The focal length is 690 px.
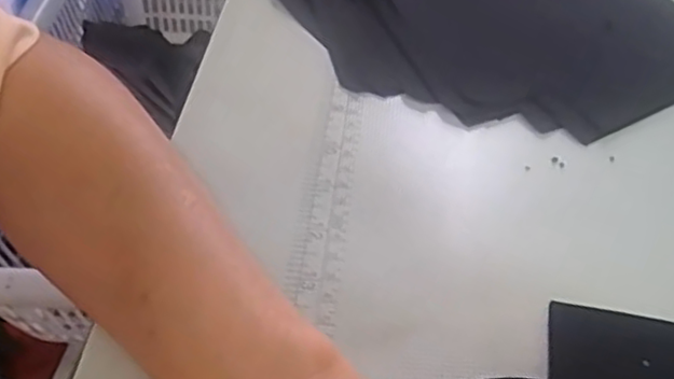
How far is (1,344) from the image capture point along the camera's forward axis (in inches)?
35.21

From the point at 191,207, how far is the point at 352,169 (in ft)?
0.303

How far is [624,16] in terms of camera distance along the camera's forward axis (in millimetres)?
380

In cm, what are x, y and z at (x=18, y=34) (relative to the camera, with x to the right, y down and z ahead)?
(-12.5, -6.2, 28.4)

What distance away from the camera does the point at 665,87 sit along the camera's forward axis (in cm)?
34.8

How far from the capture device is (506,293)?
0.265 meters

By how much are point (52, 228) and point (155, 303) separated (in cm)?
5.9

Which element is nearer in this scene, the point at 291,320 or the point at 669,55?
the point at 291,320

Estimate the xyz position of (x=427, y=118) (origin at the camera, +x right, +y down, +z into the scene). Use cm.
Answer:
(4.6, -3.5, 34.1)

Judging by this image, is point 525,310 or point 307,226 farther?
point 307,226

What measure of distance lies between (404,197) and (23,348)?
0.750 metres

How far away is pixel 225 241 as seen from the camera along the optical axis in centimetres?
23.6

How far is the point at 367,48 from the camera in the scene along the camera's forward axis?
1.220 feet

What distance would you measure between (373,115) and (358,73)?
0.102 feet

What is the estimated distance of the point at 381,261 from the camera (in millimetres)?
280

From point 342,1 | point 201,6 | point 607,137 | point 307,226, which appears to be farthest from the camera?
point 201,6

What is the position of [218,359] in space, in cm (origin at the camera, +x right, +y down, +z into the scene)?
(-3.3, 4.8, 20.0)

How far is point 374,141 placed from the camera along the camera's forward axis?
0.327 metres

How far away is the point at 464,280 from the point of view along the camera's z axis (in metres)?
0.270

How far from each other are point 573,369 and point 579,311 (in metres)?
0.026

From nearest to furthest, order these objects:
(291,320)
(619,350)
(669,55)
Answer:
(291,320)
(619,350)
(669,55)

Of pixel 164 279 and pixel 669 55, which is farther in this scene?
pixel 669 55

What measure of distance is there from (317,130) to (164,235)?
120 millimetres
